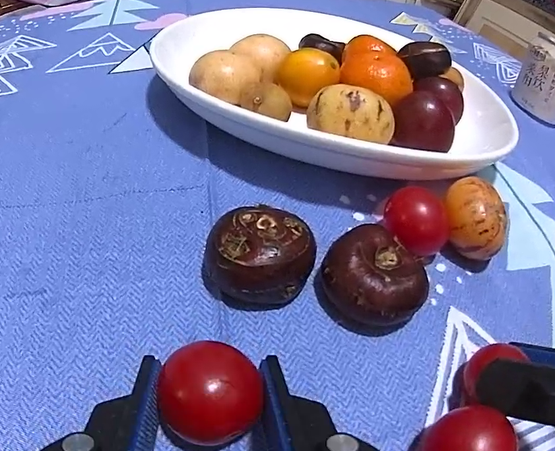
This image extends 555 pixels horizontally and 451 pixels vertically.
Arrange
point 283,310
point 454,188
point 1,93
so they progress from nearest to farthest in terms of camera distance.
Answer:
point 283,310 → point 454,188 → point 1,93

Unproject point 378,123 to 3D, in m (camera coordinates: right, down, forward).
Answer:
(0.048, -0.048, 0.182)

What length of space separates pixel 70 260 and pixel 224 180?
0.084 m

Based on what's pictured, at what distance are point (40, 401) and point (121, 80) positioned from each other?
9.57 inches

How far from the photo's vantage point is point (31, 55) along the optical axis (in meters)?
0.317

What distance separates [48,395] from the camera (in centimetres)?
10.8

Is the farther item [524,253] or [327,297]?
[524,253]

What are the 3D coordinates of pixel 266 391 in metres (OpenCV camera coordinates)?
(-0.002, 0.045, 0.103)

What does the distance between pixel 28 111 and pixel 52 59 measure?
0.346 feet

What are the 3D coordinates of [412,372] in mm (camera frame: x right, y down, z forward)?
(52, 53, 139)

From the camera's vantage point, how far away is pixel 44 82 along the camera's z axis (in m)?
0.273

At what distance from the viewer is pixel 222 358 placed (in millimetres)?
105

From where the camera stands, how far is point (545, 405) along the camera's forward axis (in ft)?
0.309

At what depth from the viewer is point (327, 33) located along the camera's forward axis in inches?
13.79

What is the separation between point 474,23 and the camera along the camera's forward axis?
50.77 inches

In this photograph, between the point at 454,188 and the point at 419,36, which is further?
the point at 419,36

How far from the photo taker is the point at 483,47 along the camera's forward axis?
516 millimetres

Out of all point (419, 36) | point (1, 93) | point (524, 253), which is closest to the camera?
point (524, 253)

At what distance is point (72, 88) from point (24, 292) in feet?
0.626

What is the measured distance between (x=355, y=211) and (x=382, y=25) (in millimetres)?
411

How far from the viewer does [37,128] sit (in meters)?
0.221

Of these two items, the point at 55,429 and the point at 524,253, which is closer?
the point at 55,429

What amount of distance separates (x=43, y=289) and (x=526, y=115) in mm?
455
